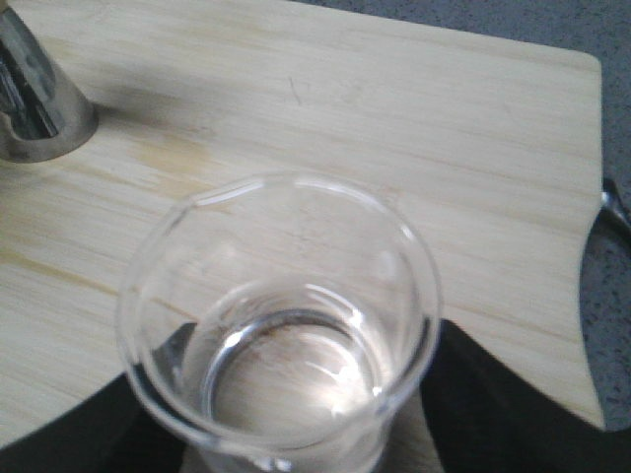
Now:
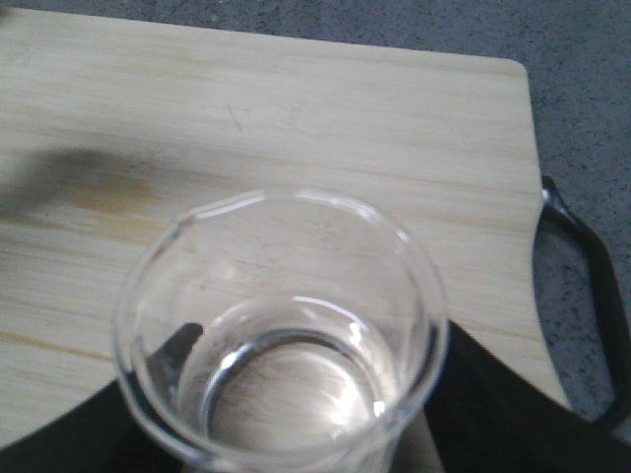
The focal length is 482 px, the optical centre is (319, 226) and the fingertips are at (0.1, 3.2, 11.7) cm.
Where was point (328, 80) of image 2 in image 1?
[392, 60]
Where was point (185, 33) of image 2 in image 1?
[256, 2]
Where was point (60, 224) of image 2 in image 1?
[125, 179]
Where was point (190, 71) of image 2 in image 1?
[256, 41]
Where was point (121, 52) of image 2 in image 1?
[192, 17]
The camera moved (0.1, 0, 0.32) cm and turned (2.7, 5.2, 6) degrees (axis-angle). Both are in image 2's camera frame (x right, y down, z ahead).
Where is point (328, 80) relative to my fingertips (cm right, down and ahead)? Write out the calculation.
Match in image 1: (392, 60)
Lens distortion: small
Without the rotation = (392, 60) rotated by (-2.7, -5.2, -6) degrees = (331, 82)
Shift in x = 331 - 328 = 3 px, too small to triangulate
Depth ≈ 22.0 cm
Right of the camera = (x - centre x) * depth / focal length = (328 - 319) * 22.0 / 482 = 0.4 cm
Down from the camera = (y - centre y) * depth / focal length = (80 - 226) * 22.0 / 482 = -6.7 cm
From the fingertips = (right, down, depth) - fingertips = (0.4, -6.7, 22.0) - (0.1, 3.2, 11.7) = (0.3, -9.9, 10.3) cm
Would the fingertips close on that exact spot? no
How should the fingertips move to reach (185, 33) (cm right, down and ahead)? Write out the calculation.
Match in image 1: (256, 2)
Lens distortion: small
Without the rotation = (256, 2) rotated by (-2.7, -5.2, -6) degrees = (191, 35)
Shift in x = 191 - 185 = 6 px, too small to triangulate
Depth ≈ 24.9 cm
Right of the camera = (x - centre x) * depth / focal length = (185 - 319) * 24.9 / 482 = -6.9 cm
Down from the camera = (y - centre y) * depth / focal length = (33 - 226) * 24.9 / 482 = -10.0 cm
From the fingertips = (right, down, depth) - fingertips = (-6.9, -10.0, 24.9) - (0.1, 3.2, 11.7) = (-7.0, -13.2, 13.2) cm
Would the fingertips close on that exact spot? no
